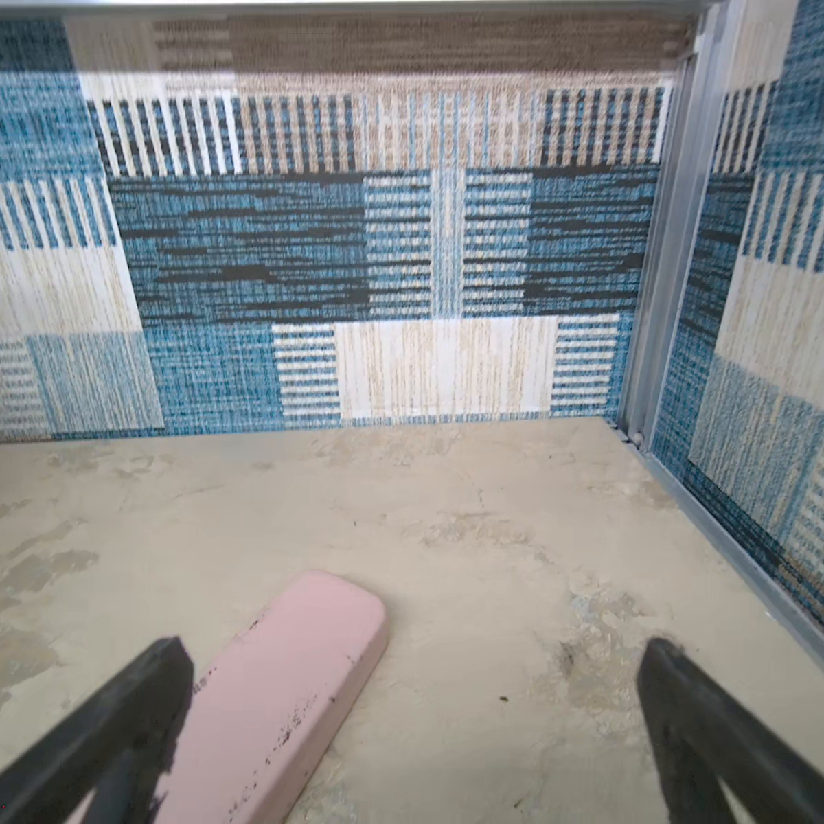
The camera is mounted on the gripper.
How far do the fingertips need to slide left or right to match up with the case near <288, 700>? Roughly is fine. Roughly 6 cm to the left for the case near <288, 700>.
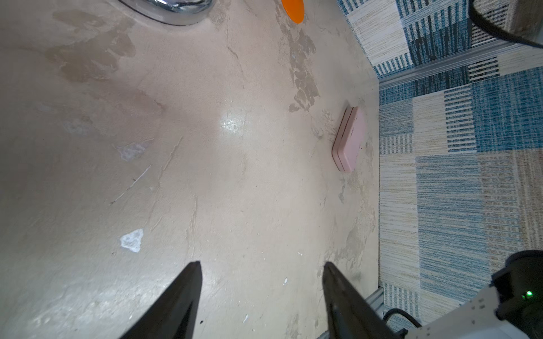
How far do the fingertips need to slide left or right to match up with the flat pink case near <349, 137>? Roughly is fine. Roughly 20 cm to the right for the flat pink case near <349, 137>.
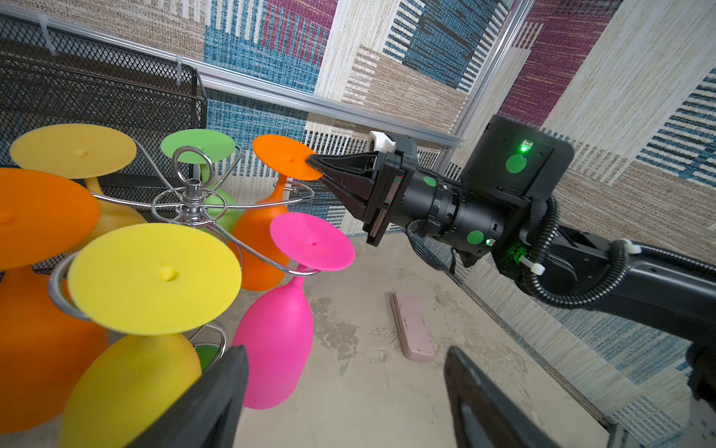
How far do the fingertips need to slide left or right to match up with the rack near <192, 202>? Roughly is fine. Roughly 13 cm to the left for the rack near <192, 202>.
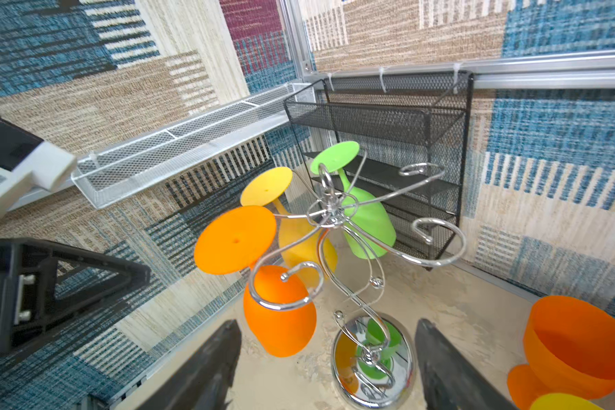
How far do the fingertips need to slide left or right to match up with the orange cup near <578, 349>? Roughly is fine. Roughly 31 cm to the right for the orange cup near <578, 349>.
